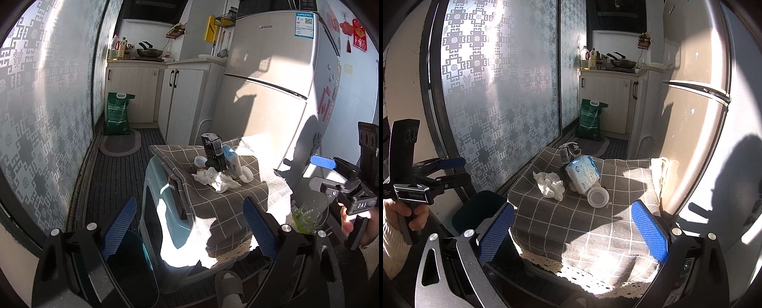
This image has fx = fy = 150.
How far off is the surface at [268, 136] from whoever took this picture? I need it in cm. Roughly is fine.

~39 cm.

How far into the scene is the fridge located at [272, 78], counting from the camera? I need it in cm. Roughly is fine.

~34 cm.

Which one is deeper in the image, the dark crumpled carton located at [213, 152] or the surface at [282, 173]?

The surface at [282, 173].

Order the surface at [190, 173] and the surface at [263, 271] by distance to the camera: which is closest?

The surface at [190, 173].

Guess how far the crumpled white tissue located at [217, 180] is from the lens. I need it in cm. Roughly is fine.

~25 cm.

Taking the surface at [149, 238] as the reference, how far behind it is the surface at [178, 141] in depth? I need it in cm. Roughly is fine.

~53 cm.

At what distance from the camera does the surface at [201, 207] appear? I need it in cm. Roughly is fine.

~21 cm.

